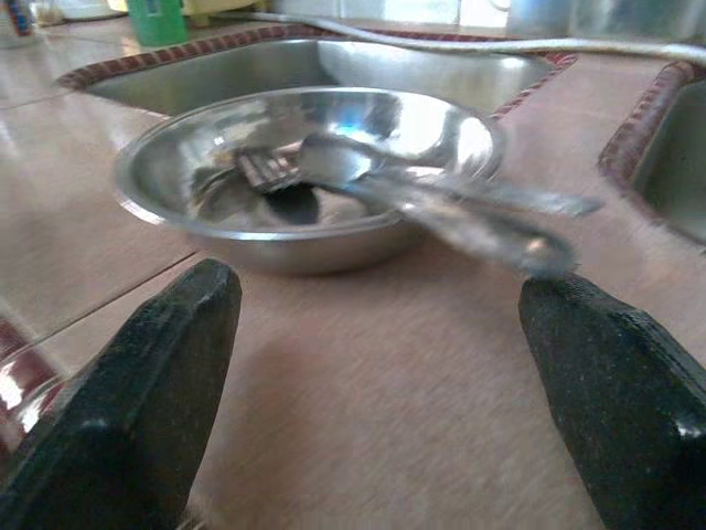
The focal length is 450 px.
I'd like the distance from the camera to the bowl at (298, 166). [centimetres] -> Roughly 19.3cm from the viewpoint.
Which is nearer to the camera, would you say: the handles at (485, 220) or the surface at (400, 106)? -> The handles at (485, 220) is in front.
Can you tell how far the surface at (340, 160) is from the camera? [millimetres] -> Depth: 193mm.
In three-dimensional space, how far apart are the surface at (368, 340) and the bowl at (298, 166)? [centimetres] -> They're about 10.3cm apart.
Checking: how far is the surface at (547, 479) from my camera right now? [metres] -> Maybe 0.083m.
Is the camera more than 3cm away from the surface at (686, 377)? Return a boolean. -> True
